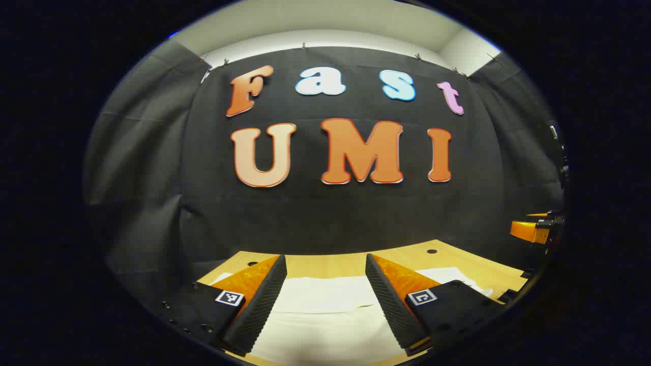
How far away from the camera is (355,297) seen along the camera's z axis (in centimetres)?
36.4

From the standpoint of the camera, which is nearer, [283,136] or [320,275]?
[320,275]

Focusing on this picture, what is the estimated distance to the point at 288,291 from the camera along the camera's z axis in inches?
15.83

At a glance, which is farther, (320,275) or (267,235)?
(267,235)

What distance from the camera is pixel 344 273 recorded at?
20.72 inches

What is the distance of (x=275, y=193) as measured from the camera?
0.722m

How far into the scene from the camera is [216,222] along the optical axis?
0.713 meters

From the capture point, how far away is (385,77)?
63.3cm

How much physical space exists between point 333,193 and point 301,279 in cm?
42.7

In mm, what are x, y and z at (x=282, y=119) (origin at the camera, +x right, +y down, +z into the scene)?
(-199, -351, 688)

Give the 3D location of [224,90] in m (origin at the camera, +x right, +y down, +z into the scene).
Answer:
(-0.628, -0.674, 0.698)

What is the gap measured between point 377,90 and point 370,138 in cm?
31.2

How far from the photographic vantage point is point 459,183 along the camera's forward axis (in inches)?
26.93

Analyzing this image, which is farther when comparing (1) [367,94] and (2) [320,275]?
(1) [367,94]

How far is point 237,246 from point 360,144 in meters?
0.855

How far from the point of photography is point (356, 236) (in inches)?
28.70

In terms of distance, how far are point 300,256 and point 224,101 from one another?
1.062 m
